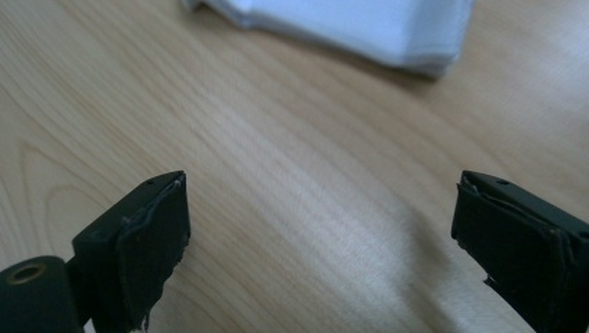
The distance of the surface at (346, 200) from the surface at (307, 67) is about 70 mm.
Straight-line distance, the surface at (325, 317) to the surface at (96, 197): 102 mm.
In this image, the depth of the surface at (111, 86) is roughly 147 mm.
